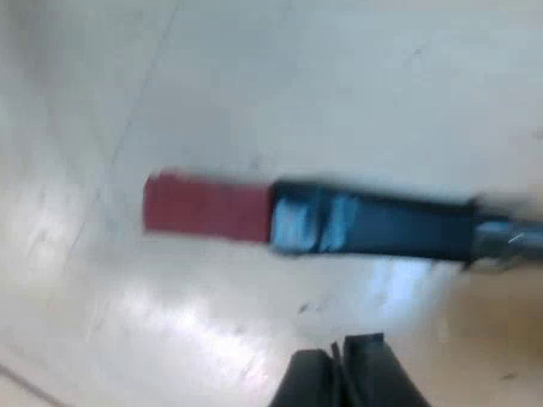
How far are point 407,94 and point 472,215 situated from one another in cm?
5.4

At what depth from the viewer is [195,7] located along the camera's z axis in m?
0.287

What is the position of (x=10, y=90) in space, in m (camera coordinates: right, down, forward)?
(-0.104, -0.045, 0.307)

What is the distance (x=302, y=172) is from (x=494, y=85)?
76 millimetres

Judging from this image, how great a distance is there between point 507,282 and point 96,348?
0.159 metres

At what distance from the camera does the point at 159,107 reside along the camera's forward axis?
29.0 centimetres

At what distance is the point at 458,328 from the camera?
257 millimetres

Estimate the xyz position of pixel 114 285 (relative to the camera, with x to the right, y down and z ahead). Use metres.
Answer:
(-0.061, 0.032, 0.292)

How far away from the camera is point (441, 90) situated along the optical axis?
0.858ft

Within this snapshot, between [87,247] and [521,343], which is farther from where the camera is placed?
[87,247]

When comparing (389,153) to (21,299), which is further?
(21,299)

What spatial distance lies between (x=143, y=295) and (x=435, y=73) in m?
0.139

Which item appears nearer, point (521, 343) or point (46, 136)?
point (521, 343)

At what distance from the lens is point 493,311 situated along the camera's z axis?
0.835ft

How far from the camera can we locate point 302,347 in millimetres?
272

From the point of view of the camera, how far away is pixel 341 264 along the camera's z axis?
0.883 feet

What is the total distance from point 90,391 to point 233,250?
0.081 m

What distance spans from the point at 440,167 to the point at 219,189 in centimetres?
7.9

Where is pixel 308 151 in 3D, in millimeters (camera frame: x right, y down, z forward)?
(14, -19, 274)

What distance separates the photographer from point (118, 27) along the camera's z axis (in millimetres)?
296

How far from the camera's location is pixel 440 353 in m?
0.258
